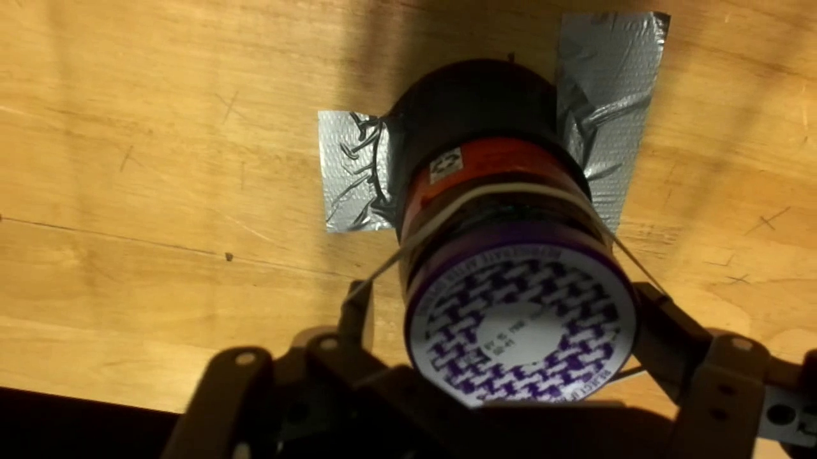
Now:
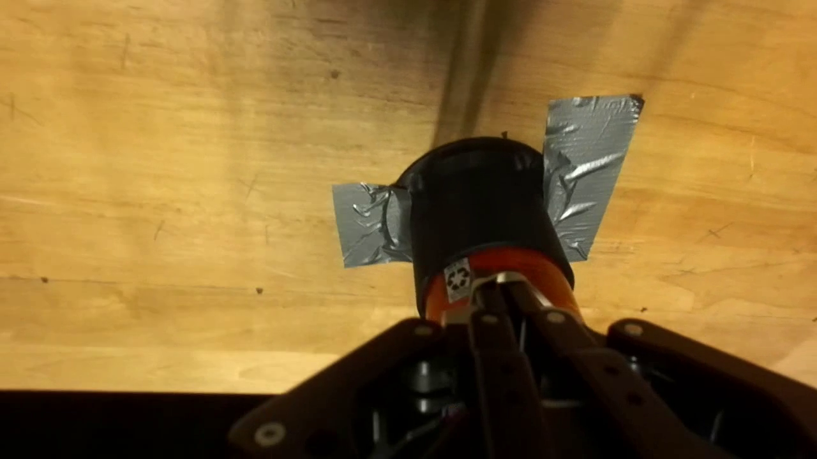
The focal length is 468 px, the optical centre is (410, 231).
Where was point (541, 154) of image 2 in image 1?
[553, 86]
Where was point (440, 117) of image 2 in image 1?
[439, 28]
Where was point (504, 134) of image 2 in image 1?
[511, 56]
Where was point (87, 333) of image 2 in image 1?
[31, 300]
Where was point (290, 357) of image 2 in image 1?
hidden
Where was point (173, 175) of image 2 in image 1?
[148, 84]
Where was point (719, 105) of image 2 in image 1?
[758, 34]
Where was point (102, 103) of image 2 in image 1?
out of view
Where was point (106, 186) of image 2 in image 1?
[77, 93]
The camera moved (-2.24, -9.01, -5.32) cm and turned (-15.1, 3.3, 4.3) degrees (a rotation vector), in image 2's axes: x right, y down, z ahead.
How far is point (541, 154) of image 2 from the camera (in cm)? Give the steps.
Same point in image 1: (553, 86)
Lens distortion: small
Without the rotation = (553, 86) rotated by (15.1, -3.3, -4.3) degrees = (523, -72)
Shift in y = -72 − 154 = -226 px
Pixels from centre = -72 − 231 = -303 px
Depth = (focal length × move down − pixels from centre × move ahead) / shift = (468 × (-9.01) − (-303) × (-5.32)) / (-226) = (-4216.68 − 1611.96) / (-226) = -5828.64 / (-226) = 25.8 cm
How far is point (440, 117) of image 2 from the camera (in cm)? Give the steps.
Same point in image 1: (439, 28)
Lens distortion: small
Without the rotation = (439, 28) rotated by (15.1, -3.3, -4.3) degrees = (391, -142)
Shift in y = -142 − 117 = -259 px
Pixels from centre = -142 − 231 = -373 px
Depth = (focal length × move down − pixels from centre × move ahead) / shift = (468 × (-9.01) − (-373) × (-5.32)) / (-259) = (-4216.68 − 1984.36) / (-259) = -6201.04 / (-259) = 23.9 cm
